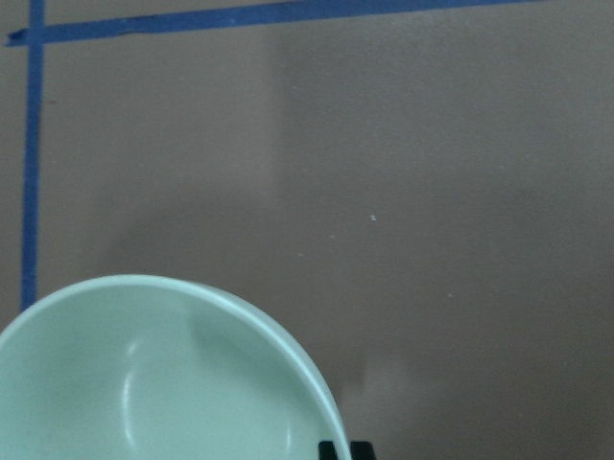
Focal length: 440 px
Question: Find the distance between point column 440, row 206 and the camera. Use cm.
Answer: 20.2 centimetres.

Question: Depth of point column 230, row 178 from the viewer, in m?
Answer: 0.219 metres.

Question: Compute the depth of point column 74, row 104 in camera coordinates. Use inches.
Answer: 9.3 inches.

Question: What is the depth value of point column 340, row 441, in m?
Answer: 0.154 metres.

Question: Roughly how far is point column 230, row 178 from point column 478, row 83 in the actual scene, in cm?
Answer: 12.4 centimetres.

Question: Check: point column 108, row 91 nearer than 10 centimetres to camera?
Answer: No.

